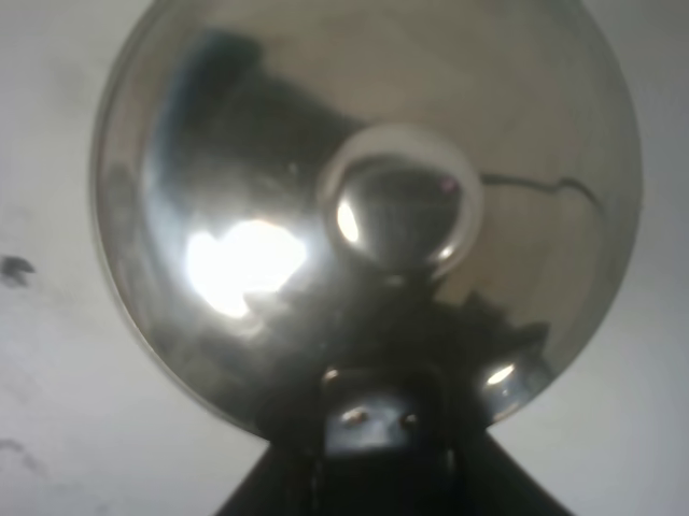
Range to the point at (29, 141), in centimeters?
20.8cm.
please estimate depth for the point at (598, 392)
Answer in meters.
Somewhere near 0.235m.
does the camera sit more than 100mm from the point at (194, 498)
Yes
